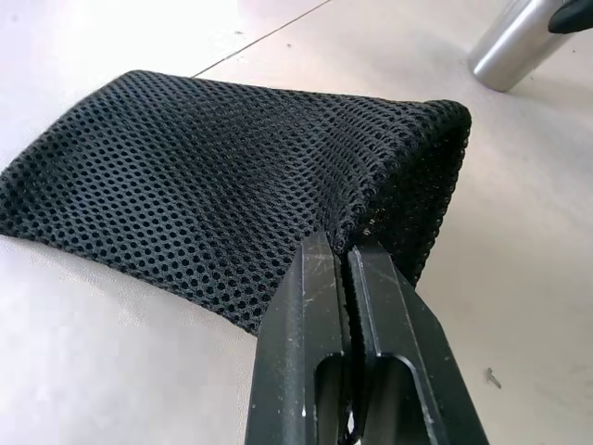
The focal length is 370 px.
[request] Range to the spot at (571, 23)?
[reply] 24 cm
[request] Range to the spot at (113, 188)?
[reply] 15 cm
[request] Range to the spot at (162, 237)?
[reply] 14 cm
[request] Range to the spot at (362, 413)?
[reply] 6 cm
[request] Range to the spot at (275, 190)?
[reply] 14 cm
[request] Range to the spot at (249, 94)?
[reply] 17 cm
